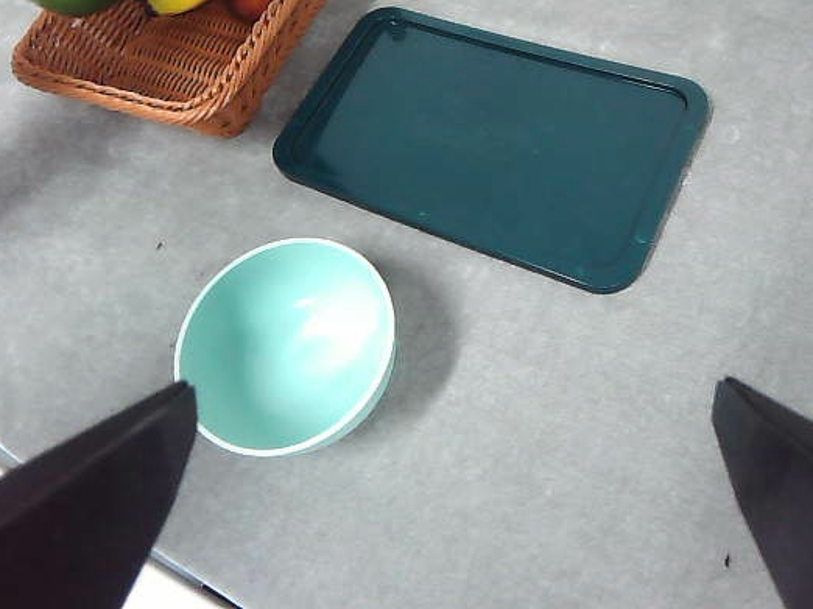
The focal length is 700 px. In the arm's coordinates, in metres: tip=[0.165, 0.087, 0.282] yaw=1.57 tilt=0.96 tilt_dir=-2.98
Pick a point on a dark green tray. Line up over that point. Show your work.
Dark green tray: pixel (538, 156)
Spot straight below the gripper: (572, 585)
Offset right in the picture ≈ 0.001 m
Offset up in the picture ≈ 0.251 m
Picture right, in the arm's axes = (cos(yaw), sin(yaw)) = (cos(1.57), sin(1.57)) = (0.001, 1.000)
Picture up, in the arm's axes = (-sin(yaw), cos(yaw)) = (-1.000, 0.001)
Move = offset right · picture right + offset up · picture up = 0.001 · (0.001, 1.000) + 0.251 · (-1.000, 0.001) = (-0.251, 0.001) m
Target = tip + move = (0.165, 0.087) + (-0.251, 0.001) = (-0.086, 0.088) m
Length of the move = √((-0.251)² + 0.001²) = 0.251 m
Already lined up (within 0.02 m)? 0.251 ≥ 0.02, so no
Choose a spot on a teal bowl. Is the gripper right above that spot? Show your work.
Teal bowl: pixel (284, 348)
Spot straight below the gripper: (572, 585)
Offset right in the picture ≈ -0.159 m
Offset up in the picture ≈ 0.129 m
Picture right, in the arm's axes = (cos(yaw), sin(yaw)) = (cos(1.57), sin(1.57)) = (0.001, 1.000)
Picture up, in the arm's axes = (-sin(yaw), cos(yaw)) = (-1.000, 0.001)
Move = offset right · picture right + offset up · picture up = -0.159 · (0.001, 1.000) + 0.129 · (-1.000, 0.001) = (-0.129, -0.159) m
Target = tip + move = (0.165, 0.087) + (-0.129, -0.159) = (0.036, -0.072) m
Length of the move = √((-0.129)² + (-0.159)²) = 0.205 m
Lined up (within 0.02 m)? 0.205 ≥ 0.02, so no
